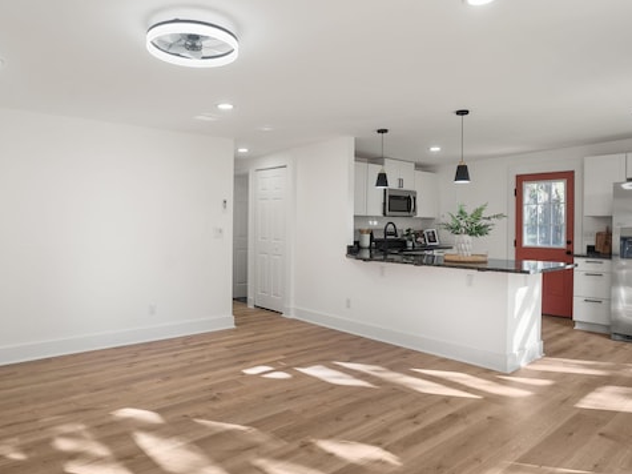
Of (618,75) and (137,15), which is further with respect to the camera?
(618,75)

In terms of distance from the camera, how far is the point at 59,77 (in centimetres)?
324

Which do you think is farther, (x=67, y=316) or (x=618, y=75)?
(x=67, y=316)

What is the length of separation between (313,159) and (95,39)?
369cm

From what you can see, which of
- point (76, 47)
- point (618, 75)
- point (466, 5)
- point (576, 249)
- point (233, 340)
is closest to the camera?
point (466, 5)

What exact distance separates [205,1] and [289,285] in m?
4.63

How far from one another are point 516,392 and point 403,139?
3.26 metres

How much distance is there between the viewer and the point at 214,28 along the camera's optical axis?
2.33 m

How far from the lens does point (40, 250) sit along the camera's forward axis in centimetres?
430

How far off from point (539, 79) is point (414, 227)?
463cm

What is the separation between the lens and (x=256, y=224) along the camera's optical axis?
7.06 meters

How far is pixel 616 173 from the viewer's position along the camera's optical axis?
5580 mm

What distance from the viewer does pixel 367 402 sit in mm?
3333

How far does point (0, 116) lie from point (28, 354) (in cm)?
230

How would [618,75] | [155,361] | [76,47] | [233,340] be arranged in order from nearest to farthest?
[76,47] → [618,75] → [155,361] → [233,340]

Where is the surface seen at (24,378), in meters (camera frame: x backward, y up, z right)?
(-3.71, -1.22, -2.51)

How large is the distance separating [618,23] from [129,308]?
16.0 feet

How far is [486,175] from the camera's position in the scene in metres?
7.29

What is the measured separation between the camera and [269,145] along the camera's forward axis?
239 inches

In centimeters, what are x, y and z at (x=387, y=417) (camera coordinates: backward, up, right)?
(-309, -124, 49)

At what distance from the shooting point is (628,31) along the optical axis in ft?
8.41

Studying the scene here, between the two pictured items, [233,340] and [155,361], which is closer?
[155,361]

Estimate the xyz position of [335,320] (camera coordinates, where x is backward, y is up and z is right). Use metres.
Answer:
(-5.76, -1.08, 0.25)
